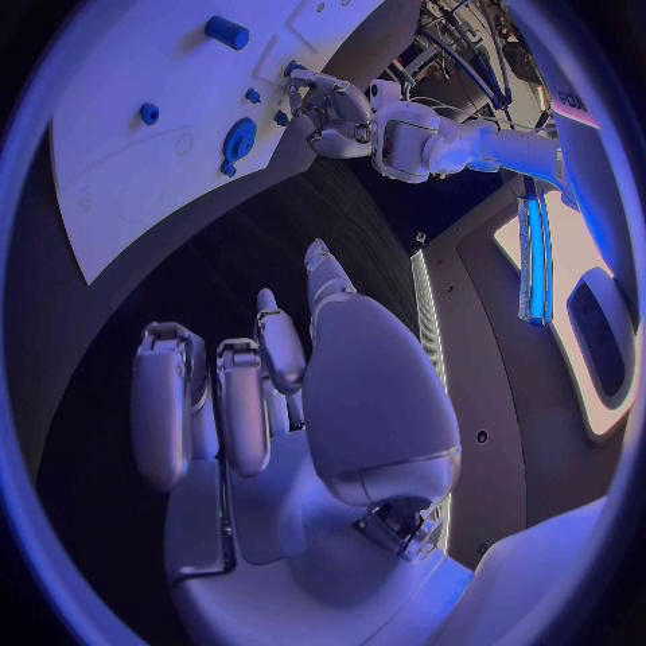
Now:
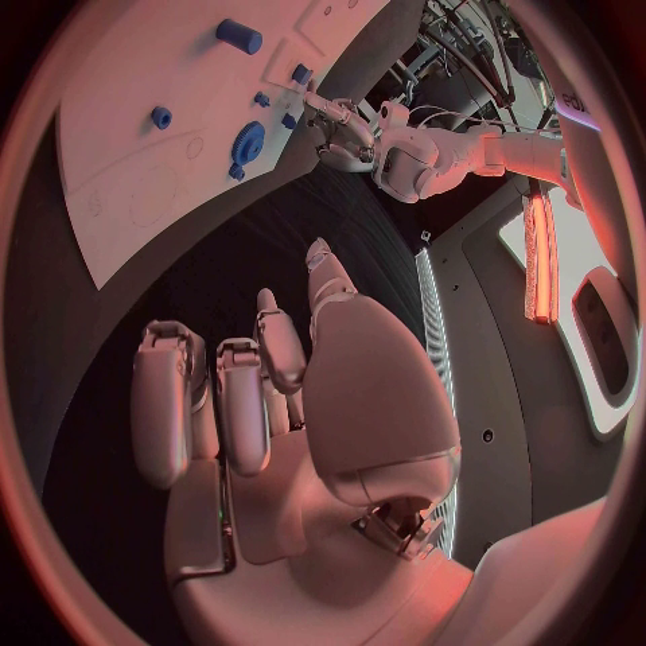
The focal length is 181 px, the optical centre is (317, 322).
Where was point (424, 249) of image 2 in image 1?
[420, 251]
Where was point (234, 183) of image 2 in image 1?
[225, 180]
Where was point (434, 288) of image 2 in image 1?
[428, 288]
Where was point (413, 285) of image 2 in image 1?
[408, 287]
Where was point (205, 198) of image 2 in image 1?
[195, 195]
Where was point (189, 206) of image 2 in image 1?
[179, 202]
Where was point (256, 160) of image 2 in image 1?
[248, 157]
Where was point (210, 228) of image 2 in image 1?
[202, 225]
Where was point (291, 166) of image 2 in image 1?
[285, 163]
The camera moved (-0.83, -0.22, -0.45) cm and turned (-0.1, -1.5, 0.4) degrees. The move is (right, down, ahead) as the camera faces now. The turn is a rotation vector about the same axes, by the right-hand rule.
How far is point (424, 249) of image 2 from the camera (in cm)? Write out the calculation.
In image 1: (420, 251)
Lens distortion: too large to triangulate
Estimated depth ≈ 254.2 cm
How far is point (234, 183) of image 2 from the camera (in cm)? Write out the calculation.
In image 1: (225, 180)
Lens distortion: too large to triangulate
Estimated depth ≈ 26.8 cm
